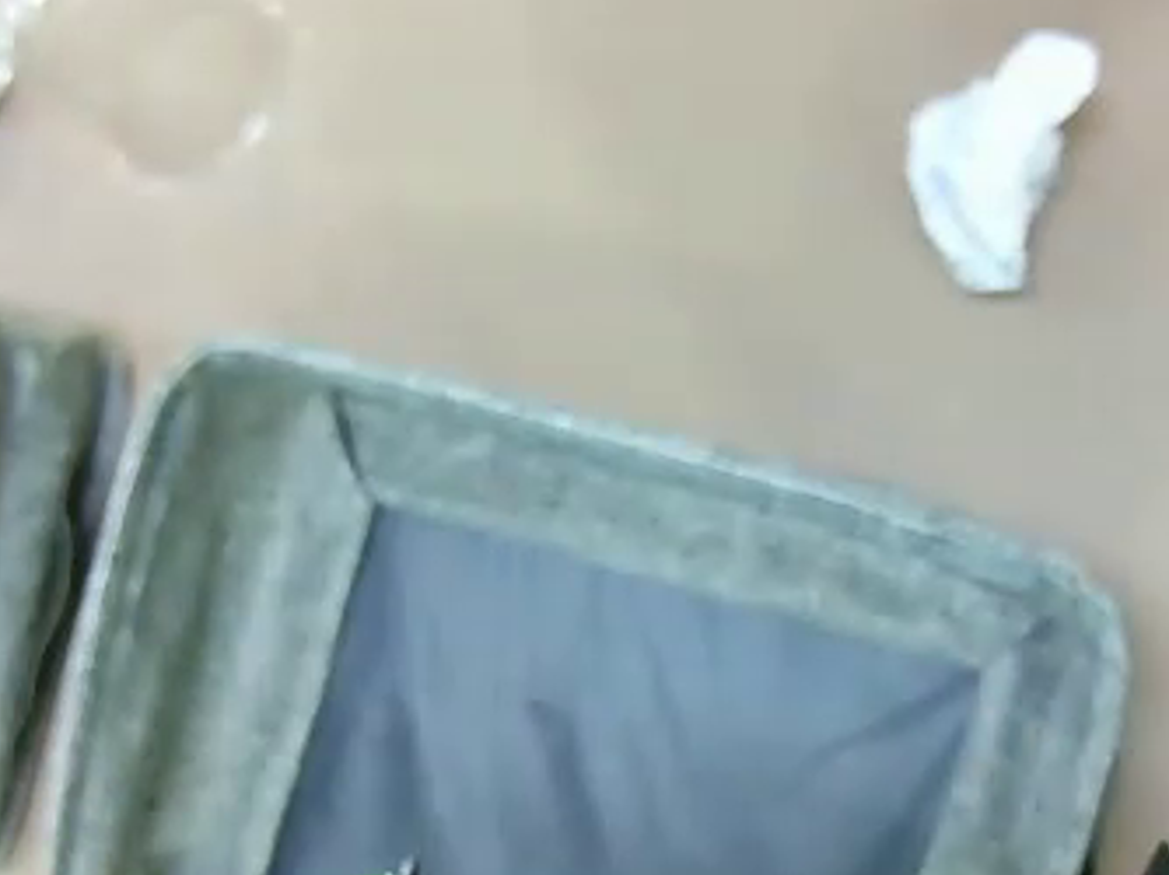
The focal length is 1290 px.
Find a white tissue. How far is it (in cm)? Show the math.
Pixel: (985, 145)
Endpoints: (910, 123), (1055, 176)
Apparent size = sqrt((1055 - 910)^2 + (176 - 123)^2) = 154 px
Actual size: about 4.4 cm
Distance from the camera = focal length * actual size / apparent size = 1290 * 4.4 / 154 = 36.9 cm
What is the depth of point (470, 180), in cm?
42.6
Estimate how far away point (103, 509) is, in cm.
45.8
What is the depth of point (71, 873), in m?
0.370
